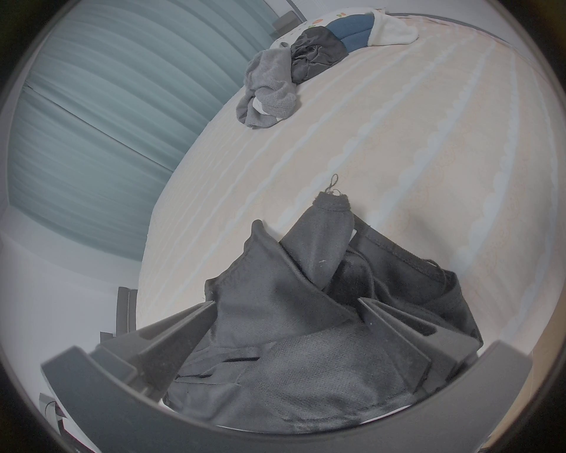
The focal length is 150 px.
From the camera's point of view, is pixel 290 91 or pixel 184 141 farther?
pixel 184 141

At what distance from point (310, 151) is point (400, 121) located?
122mm

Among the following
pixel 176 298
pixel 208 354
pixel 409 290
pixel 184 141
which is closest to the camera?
pixel 409 290

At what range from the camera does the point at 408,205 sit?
0.353ft

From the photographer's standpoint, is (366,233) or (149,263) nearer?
(366,233)

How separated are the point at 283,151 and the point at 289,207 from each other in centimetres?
10.8

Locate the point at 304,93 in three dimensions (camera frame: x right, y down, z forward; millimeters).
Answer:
(47, -295, 270)

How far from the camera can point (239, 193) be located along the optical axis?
26.2 cm

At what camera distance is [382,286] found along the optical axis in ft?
0.33

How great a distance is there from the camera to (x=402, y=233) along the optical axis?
10.5 cm

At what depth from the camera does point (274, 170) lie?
0.22m

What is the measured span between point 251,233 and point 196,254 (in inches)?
6.99

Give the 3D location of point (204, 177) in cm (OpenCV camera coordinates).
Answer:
(-24.3, -15.3, 43.0)

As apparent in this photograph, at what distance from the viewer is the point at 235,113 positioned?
528 mm

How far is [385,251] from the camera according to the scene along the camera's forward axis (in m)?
0.11

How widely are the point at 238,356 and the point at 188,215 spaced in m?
0.39

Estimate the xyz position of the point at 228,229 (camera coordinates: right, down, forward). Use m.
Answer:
(-0.088, 0.005, 0.243)

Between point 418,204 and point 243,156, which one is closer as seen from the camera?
point 418,204

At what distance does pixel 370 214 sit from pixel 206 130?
41.45 inches

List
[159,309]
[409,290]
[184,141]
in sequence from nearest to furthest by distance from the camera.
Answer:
[409,290], [159,309], [184,141]

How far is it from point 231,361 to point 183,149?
1.52 metres

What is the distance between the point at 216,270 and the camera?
229mm

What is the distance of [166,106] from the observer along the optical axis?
0.81m
